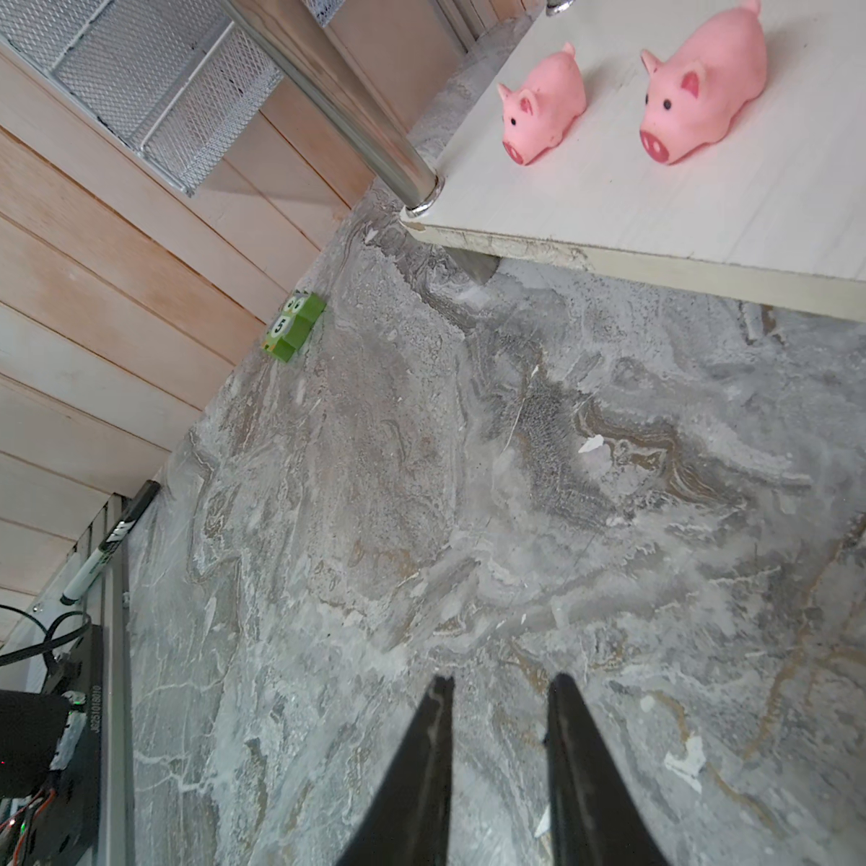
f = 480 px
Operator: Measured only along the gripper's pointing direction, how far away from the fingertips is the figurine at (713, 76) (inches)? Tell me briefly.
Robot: Still 5.2 in.
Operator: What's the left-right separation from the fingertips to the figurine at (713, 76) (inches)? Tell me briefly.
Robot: About 2.7 in to the right, I think.
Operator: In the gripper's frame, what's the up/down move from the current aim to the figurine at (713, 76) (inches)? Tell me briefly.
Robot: Roughly 4.5 in up.
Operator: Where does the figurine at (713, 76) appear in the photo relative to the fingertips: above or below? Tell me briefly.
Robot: The figurine at (713, 76) appears above the fingertips in the photo.
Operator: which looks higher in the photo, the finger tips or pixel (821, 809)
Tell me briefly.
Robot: In the photo, the finger tips appear higher than pixel (821, 809).
